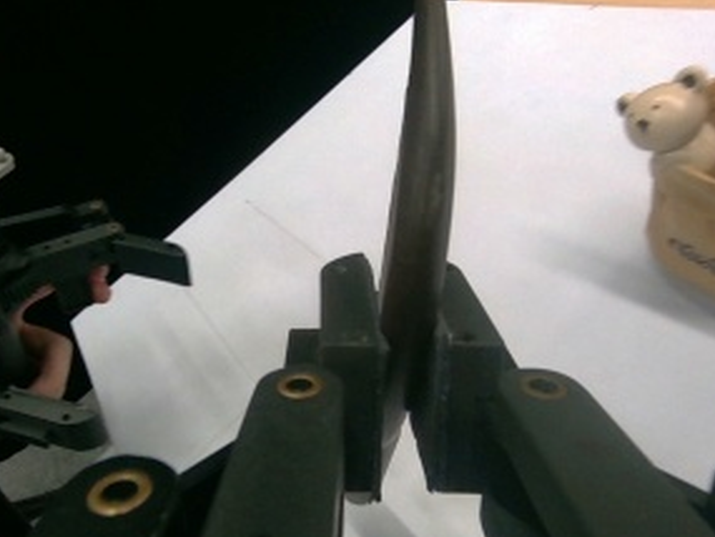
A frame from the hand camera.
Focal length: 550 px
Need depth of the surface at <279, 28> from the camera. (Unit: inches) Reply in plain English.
That's 43.4 in.
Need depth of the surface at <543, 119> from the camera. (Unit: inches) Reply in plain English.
That's 15.2 in.
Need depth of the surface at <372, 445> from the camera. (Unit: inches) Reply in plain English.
That's 3.1 in.
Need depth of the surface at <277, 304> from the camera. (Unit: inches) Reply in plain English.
That's 15.6 in.
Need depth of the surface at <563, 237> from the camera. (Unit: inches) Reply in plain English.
That's 12.4 in.
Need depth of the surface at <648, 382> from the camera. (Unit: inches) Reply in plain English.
That's 9.6 in.
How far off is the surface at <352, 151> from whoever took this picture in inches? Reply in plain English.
The surface at <352, 151> sits about 18.7 in away.
